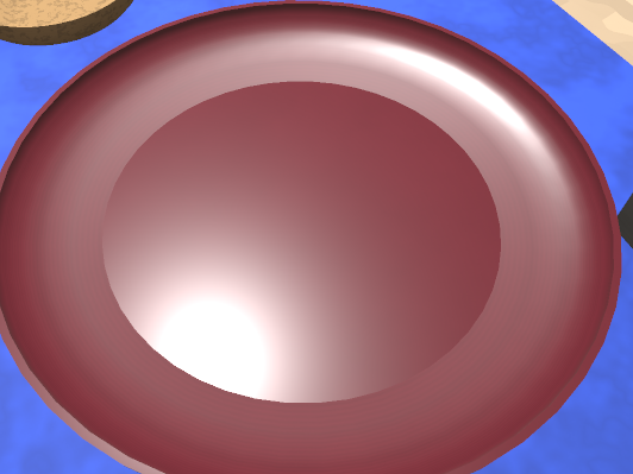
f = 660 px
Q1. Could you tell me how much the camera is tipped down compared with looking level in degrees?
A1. 55 degrees

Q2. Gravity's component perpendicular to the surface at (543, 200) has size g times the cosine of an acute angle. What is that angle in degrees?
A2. 17 degrees

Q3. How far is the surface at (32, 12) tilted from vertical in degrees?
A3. 90 degrees

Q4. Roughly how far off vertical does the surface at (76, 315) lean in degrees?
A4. 74 degrees

